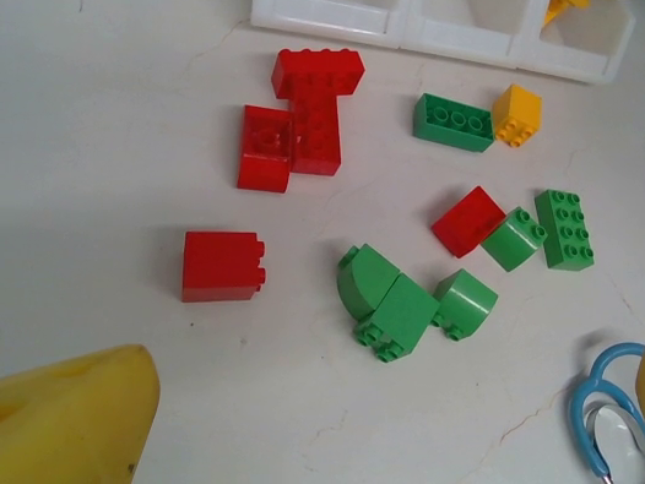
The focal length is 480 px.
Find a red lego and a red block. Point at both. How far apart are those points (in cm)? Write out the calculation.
Red lego: pixel (266, 141), depth: about 31.7 cm
Red block: pixel (222, 270), depth: about 25.9 cm
Difference across the image: about 7.6 cm
Depth difference = 31.7 - 25.9 = 5.8 cm
Straight-line distance = sqrt(difference across the image^2 + depth difference^2) = sqrt(7.6^2 + 5.8^2) = 9.6 cm
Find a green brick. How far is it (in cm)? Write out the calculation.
Location: (451, 123)
Edges: (415, 113), (493, 135)
Apparent size = sqrt((493 - 415)^2 + (135 - 113)^2) = 81 px
Actual size: about 6.9 cm
Distance = focal length * actual size / apparent size = 480 * 6.9 / 81 = 40.9 cm
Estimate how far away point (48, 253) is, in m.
0.258
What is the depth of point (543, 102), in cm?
47.9
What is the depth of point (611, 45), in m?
0.478
